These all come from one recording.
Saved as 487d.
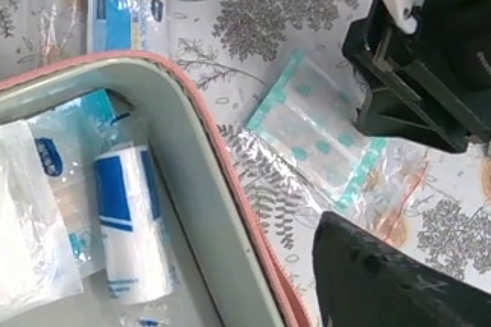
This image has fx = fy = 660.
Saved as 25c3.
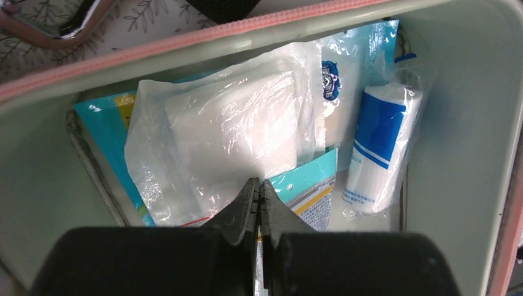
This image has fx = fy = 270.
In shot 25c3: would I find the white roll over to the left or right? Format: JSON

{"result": "right"}

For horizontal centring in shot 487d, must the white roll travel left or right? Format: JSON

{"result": "right"}

